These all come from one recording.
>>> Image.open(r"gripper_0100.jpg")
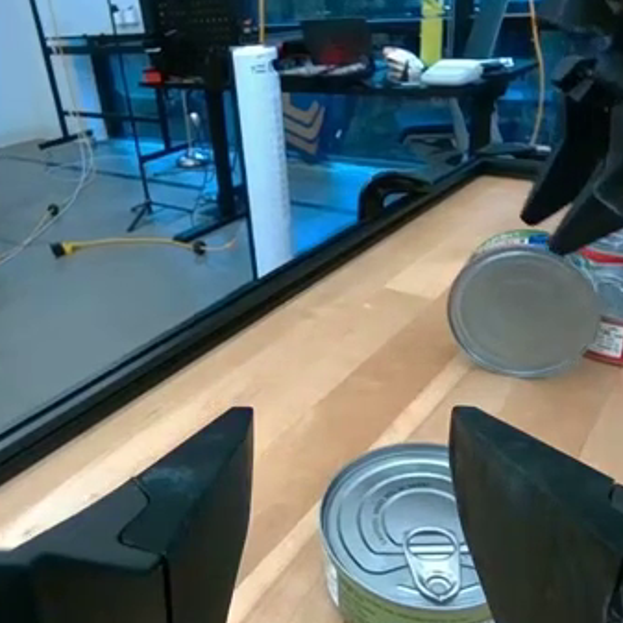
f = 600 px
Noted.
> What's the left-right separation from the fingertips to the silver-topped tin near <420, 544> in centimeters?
right by 3.4
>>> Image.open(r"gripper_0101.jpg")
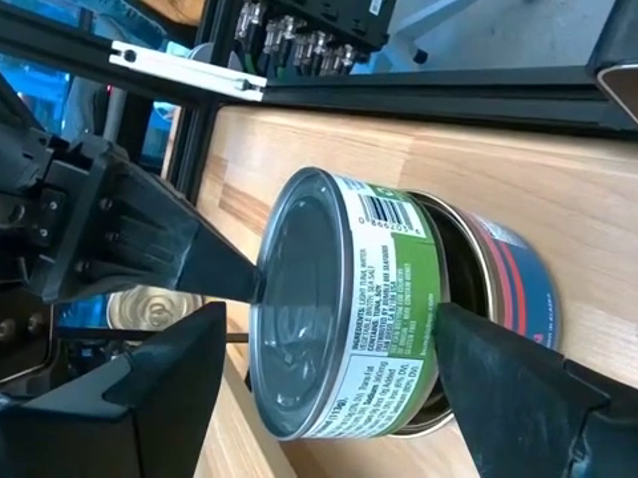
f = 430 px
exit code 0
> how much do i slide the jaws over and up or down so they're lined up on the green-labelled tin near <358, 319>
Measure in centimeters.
right by 0.6, down by 0.0
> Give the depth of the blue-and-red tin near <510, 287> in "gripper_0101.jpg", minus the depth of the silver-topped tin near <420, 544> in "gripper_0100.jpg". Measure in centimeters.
-9.3
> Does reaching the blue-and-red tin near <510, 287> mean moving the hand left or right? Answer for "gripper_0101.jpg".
right
